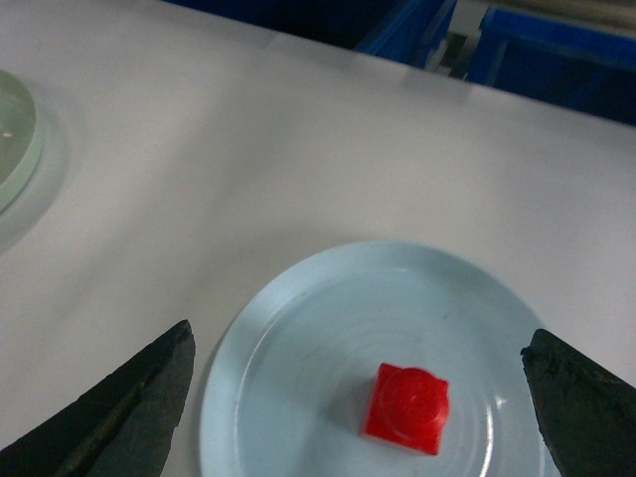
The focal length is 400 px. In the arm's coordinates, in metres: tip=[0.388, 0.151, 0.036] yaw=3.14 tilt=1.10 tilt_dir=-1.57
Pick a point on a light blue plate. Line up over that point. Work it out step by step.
Light blue plate: at (328, 339)
Going straight down, the gripper lands at: (344, 415)
Error right in the image ≈ -0.008 m
Error up in the image ≈ 0.039 m
Image right, in the arm's axes = (cos(yaw), sin(yaw)) = (cos(3.14), sin(3.14)) = (-1.000, 0.002)
Image up, in the arm's axes = (-sin(yaw), cos(yaw)) = (-0.002, -1.000)
Move = error right · image right + error up · image up = -0.008 · (-1.000, 0.002) + 0.039 · (-0.002, -1.000) = (0.008, -0.039) m
Goal = tip + move = (0.388, 0.151) + (0.008, -0.039) = (0.396, 0.112) m
Length of the move = √(0.008² + (-0.039)²) = 0.040 m
Lined up to begin with (within 0.02 m)? 0.040 ≥ 0.02, so no
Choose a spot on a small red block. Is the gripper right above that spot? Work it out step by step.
Small red block: at (406, 407)
Going straight down, the gripper lands at: (344, 415)
Error right in the image ≈ 0.023 m
Error up in the image ≈ -0.005 m, ignoring height (the point only appears above the landing spot because of the viewpoint)
Image right, in the arm's axes = (cos(yaw), sin(yaw)) = (cos(3.14), sin(3.14)) = (-1.000, 0.002)
Image up, in the arm's axes = (-sin(yaw), cos(yaw)) = (-0.002, -1.000)
Move = error right · image right + error up · image up = 0.023 · (-1.000, 0.002) + (-0.005) · (-0.002, -1.000) = (-0.023, 0.005) m
Goal = tip + move = (0.388, 0.151) + (-0.023, 0.005) = (0.365, 0.156) m
Length of the move = √((-0.023)² + 0.005²) = 0.024 m
Lined up (within 0.02 m)? 0.024 ≥ 0.02, so no
